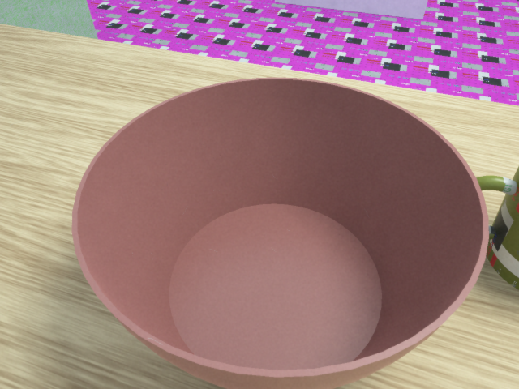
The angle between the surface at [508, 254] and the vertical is 5°.
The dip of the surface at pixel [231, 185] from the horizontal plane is 69°.
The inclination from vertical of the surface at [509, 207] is 4°.
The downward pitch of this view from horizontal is 45°.
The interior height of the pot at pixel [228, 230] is 10 cm.
